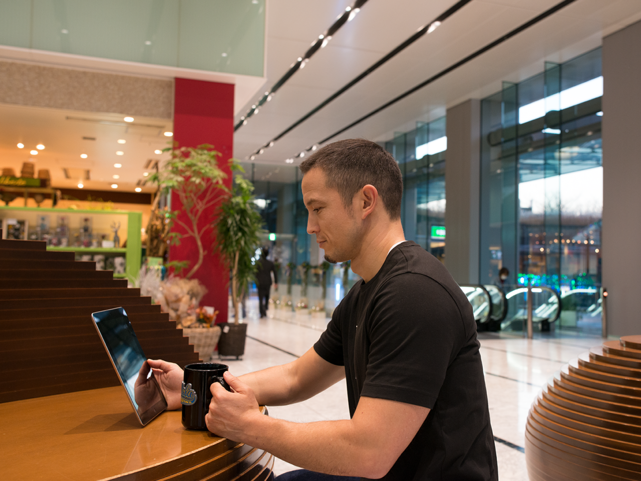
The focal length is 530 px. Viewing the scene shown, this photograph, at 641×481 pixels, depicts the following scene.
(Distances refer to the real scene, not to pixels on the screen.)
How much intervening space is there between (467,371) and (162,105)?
623 cm

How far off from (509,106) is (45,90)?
8302 millimetres

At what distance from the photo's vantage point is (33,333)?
1.36 metres

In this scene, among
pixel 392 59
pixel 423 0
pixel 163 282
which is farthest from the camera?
pixel 392 59

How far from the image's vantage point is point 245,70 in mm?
6492

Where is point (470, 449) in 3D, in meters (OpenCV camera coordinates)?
(0.31, 0.43, 1.10)

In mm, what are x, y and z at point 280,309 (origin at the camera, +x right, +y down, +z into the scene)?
(-1113, 1914, 14633)

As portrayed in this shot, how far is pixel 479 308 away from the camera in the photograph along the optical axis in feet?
31.0

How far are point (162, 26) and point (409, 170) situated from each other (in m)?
9.38

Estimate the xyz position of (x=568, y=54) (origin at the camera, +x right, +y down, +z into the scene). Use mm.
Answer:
(4244, -3180, 9086)

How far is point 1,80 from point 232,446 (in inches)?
253

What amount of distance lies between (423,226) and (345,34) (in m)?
7.01

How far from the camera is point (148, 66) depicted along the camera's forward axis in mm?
6094

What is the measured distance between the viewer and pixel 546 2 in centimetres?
708

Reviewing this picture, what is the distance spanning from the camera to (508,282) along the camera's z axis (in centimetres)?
1088

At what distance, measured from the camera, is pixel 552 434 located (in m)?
1.92

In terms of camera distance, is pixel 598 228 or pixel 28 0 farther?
pixel 598 228

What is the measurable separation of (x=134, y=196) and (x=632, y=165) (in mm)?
11020

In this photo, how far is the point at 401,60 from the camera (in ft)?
29.5

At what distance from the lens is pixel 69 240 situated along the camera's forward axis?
6582mm

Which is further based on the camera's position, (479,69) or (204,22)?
(479,69)

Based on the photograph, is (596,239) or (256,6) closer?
(256,6)

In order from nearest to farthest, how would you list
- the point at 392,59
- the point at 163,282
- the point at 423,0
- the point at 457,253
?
1. the point at 163,282
2. the point at 423,0
3. the point at 392,59
4. the point at 457,253
